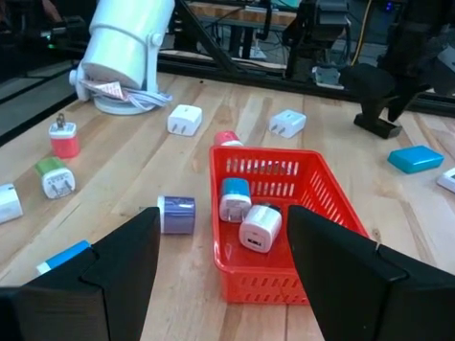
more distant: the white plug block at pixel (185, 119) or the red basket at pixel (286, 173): The white plug block
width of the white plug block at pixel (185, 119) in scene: 4.5 centimeters
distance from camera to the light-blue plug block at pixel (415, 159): 40.3 centimeters
